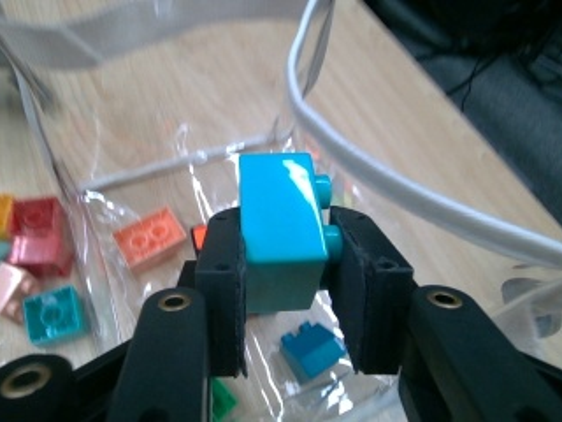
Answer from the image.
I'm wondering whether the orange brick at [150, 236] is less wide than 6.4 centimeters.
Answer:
yes
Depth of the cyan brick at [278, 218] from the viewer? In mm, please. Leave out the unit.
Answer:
91
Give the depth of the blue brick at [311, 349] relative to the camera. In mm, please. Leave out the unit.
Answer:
250
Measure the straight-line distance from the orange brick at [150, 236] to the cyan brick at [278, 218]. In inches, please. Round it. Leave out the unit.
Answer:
8
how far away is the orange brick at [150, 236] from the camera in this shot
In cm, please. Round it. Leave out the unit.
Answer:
29
